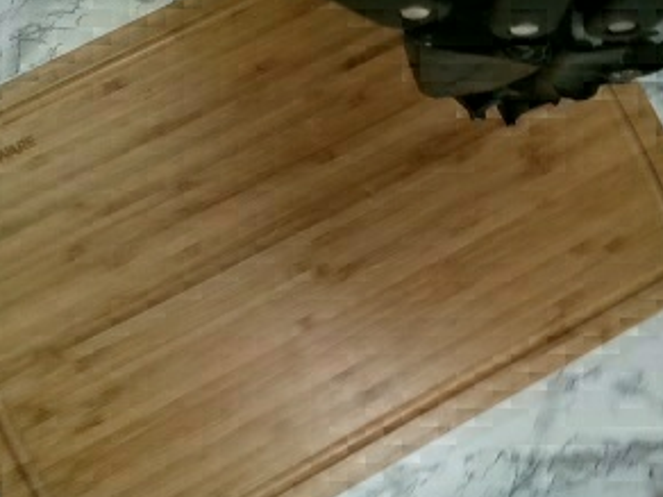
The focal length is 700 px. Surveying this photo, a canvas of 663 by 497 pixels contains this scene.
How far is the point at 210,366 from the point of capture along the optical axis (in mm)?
389

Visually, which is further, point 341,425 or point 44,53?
point 44,53

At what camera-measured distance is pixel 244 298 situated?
1.295 ft

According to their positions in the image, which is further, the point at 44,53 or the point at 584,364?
the point at 44,53

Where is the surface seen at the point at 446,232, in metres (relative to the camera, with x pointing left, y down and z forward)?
(-0.066, -0.009, 0.398)

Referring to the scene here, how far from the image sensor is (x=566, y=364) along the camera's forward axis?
0.389 m

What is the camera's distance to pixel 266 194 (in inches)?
15.95

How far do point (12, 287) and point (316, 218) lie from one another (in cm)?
17.3

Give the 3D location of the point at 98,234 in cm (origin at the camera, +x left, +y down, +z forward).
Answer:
(13.1, -0.8, 40.5)

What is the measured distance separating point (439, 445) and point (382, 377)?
50mm

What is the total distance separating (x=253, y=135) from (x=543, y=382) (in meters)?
0.219

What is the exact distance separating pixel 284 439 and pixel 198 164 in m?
0.163

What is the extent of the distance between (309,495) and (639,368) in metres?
0.198

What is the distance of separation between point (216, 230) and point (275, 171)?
4.8cm

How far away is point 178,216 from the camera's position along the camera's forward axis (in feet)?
1.327

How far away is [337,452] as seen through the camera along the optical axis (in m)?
0.381

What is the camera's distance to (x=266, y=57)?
420 mm

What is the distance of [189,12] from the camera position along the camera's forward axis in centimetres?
42.9

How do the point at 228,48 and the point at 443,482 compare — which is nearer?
the point at 443,482

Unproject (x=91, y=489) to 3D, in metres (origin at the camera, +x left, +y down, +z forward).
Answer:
(0.126, 0.127, 0.381)

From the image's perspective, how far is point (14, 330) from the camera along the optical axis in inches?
15.65
